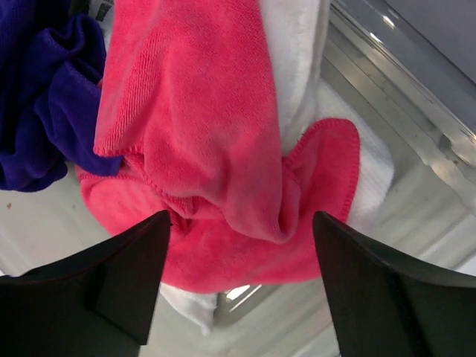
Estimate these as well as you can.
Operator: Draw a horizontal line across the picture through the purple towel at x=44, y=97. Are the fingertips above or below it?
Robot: The fingertips appear below the purple towel at x=44, y=97 in the picture.
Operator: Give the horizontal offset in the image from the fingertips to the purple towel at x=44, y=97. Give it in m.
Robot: It's 0.139 m left.
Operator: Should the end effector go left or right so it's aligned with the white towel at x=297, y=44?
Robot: Right.
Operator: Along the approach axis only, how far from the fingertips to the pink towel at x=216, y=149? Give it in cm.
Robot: About 3.5 cm.
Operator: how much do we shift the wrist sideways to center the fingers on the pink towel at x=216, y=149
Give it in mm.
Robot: 14 mm left.
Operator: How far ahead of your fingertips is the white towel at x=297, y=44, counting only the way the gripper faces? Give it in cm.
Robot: 7.8 cm in the pointing direction.
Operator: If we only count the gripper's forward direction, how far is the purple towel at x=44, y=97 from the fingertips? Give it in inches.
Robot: Looks like 3.7 in.
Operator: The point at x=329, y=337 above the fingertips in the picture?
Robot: No.
